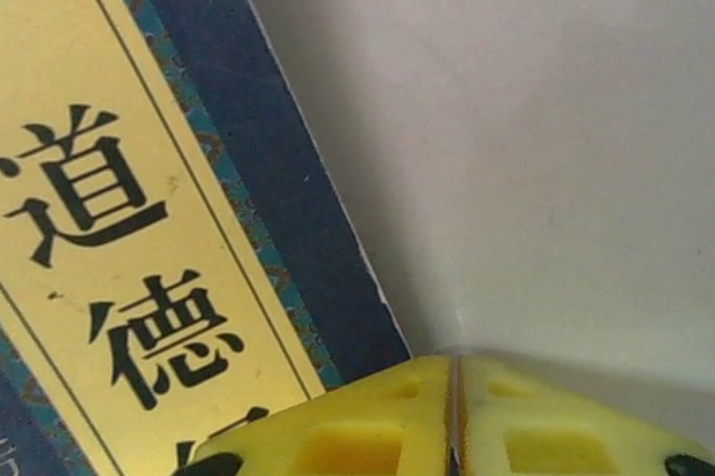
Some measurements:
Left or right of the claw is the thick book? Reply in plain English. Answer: I'd say left.
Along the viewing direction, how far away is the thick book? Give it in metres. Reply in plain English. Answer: The thick book sits about 0.073 metres away.
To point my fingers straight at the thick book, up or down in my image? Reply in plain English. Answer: Up, in the image.
